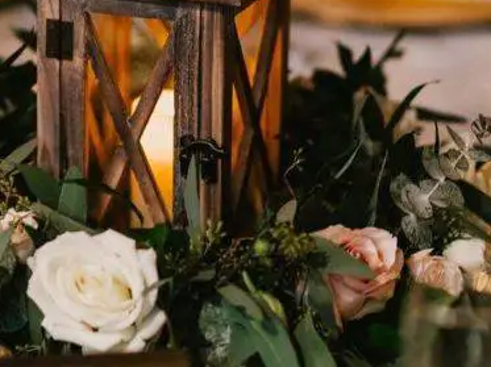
the wooden lantern at <187, 19> distance from lens: 4.7 ft
the surface at <331, 1> depth estimate: 7.9 ft
the lit candle inside lantern at <159, 150> depth value: 5.0 ft
